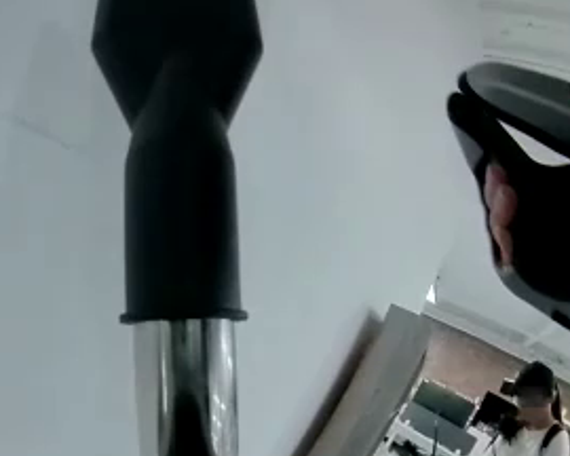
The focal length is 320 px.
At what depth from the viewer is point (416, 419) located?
10.334 ft

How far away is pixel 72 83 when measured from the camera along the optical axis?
213 mm

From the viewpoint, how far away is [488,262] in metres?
4.326

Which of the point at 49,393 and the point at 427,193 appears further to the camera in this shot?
the point at 427,193

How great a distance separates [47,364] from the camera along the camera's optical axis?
207 millimetres

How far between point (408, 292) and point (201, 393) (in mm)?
1330

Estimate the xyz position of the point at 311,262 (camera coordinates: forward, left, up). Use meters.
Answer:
(0.557, -0.045, -0.057)

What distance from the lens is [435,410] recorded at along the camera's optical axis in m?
3.119

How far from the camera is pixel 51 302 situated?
211mm

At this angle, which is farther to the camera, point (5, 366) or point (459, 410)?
point (459, 410)

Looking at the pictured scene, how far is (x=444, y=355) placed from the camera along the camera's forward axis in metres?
6.438

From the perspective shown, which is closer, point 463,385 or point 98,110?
point 98,110

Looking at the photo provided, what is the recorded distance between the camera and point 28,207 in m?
0.193

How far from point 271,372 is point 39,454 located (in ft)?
1.344

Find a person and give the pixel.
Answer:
(539, 452)

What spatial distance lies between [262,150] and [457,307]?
22.724 ft

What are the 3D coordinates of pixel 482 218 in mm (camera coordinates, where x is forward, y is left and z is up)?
(3675, -2230, 224)
